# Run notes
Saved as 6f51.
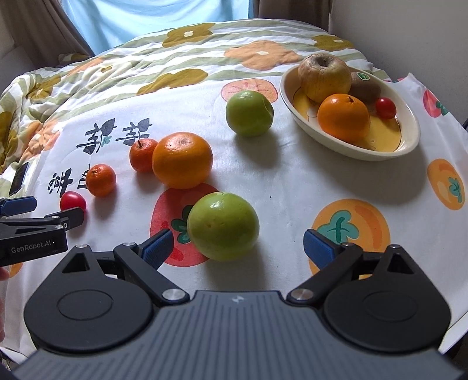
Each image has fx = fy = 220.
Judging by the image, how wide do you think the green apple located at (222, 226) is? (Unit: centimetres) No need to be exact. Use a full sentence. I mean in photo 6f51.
The green apple located at (222, 226) has a width of 5 centimeters.

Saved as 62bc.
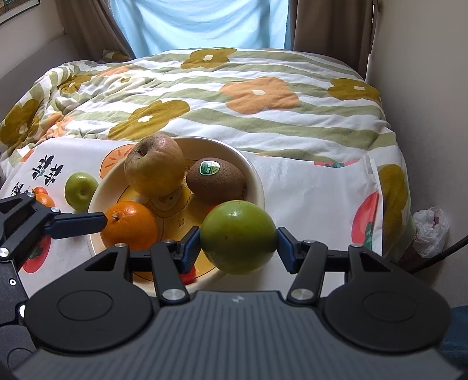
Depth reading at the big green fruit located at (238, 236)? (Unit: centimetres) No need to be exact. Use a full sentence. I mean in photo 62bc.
The camera is separated from the big green fruit located at (238, 236) by 12 centimeters.

